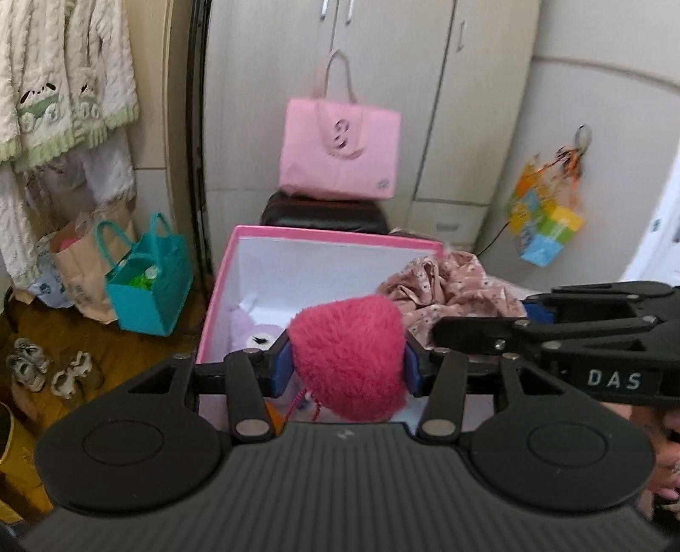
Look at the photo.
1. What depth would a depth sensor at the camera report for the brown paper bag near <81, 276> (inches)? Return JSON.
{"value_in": 28.5}
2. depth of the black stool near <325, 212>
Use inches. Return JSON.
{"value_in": 33.8}
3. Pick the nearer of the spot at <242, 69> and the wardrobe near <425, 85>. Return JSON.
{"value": "spot at <242, 69>"}
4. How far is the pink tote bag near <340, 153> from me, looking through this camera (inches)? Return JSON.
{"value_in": 32.3}
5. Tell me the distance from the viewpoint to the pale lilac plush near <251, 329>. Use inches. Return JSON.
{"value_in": 10.5}
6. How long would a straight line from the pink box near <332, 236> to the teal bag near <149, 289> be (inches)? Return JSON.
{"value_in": 26.3}
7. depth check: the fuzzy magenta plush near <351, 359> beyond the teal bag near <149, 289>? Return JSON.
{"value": false}
